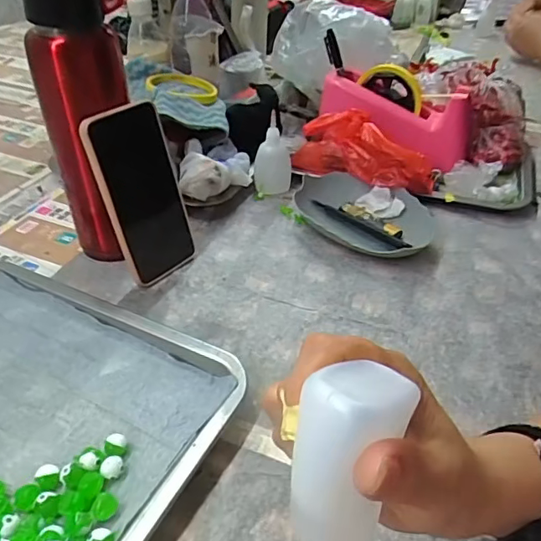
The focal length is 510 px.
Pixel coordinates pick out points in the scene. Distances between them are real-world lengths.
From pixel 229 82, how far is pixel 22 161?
315 mm

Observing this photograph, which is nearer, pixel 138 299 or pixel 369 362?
pixel 369 362

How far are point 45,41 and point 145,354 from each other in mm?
264

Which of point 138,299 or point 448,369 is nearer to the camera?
point 448,369

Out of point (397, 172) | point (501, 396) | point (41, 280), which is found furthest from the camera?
point (397, 172)

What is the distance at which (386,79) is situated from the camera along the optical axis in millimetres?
650

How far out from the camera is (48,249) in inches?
21.51

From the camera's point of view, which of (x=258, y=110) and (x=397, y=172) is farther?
(x=258, y=110)

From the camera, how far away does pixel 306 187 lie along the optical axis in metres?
0.608

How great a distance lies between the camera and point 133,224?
1.924 feet

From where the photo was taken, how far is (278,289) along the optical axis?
0.497 meters

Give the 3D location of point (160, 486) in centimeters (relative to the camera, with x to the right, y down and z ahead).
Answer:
(-6.9, 13.7, 32.4)

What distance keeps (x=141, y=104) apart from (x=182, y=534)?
1.146ft

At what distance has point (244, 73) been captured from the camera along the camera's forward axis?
760 millimetres

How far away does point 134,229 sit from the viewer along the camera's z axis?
59.2cm

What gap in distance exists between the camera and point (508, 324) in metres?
0.455

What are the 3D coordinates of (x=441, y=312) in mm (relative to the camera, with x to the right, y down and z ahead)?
(157, 39, 469)

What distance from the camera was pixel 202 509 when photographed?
1.080 feet

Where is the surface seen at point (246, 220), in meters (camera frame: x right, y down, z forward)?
(-0.028, -0.057, 0.592)

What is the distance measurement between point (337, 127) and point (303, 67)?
0.126 m

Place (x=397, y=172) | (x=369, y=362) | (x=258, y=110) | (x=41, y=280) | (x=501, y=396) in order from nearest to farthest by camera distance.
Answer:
(x=369, y=362), (x=501, y=396), (x=41, y=280), (x=397, y=172), (x=258, y=110)

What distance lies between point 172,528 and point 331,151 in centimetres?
44.5

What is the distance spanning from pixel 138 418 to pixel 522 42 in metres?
1.035
